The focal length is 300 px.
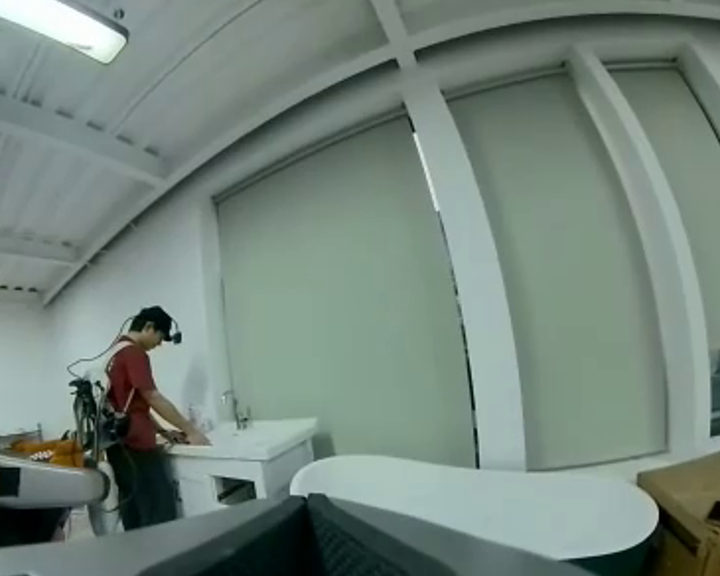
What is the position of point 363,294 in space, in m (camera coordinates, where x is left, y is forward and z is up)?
(-0.023, 1.705, -0.037)

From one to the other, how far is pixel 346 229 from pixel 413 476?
4.572 feet

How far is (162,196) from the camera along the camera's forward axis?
92.04 inches

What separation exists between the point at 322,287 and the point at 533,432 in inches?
55.11

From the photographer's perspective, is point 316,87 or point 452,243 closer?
point 452,243

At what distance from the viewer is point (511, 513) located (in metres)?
0.992

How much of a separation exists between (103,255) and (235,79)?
244.2 cm

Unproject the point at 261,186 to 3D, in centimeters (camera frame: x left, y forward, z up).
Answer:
(70.2, 212.6, 76.9)

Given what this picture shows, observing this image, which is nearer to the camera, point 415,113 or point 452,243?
point 452,243

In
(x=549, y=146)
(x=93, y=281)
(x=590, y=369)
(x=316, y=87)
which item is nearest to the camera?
(x=590, y=369)

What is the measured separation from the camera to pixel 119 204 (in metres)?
2.335

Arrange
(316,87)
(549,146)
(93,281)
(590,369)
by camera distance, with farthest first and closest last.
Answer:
(93,281), (316,87), (549,146), (590,369)

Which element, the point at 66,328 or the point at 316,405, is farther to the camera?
the point at 66,328

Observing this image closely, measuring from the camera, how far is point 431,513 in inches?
43.03

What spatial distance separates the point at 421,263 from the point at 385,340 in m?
0.456

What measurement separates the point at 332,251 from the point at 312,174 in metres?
0.582

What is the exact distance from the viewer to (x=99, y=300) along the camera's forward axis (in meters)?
2.532

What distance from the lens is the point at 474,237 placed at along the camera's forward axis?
141.6 cm

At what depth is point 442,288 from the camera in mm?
1567

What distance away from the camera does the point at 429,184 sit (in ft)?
5.580

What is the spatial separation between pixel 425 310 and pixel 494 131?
110.8 cm

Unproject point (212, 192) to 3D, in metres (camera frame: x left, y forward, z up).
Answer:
(1.144, 2.207, 0.803)

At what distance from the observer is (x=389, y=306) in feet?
5.389
